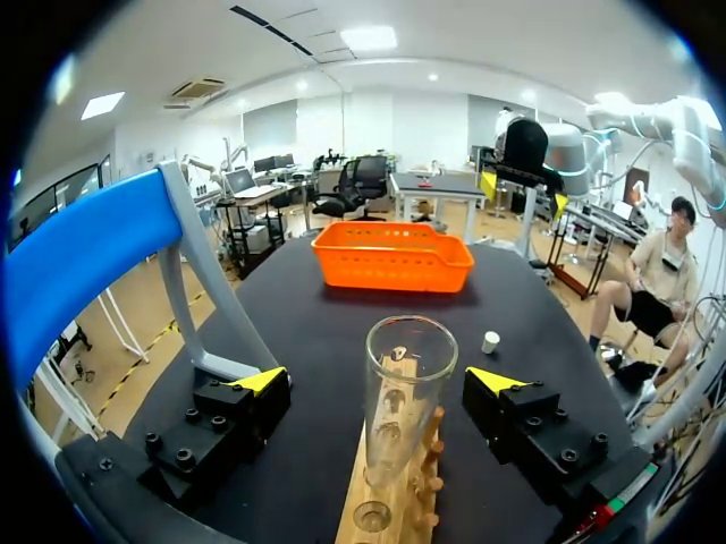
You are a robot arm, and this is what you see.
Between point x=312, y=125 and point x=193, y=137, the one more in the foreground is point x=193, y=137.
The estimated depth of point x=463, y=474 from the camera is seventeen centimetres.
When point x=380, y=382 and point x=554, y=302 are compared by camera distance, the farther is point x=554, y=302.
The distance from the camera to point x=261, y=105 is four hundred eight centimetres.
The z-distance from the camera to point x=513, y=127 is twenty-five centimetres.
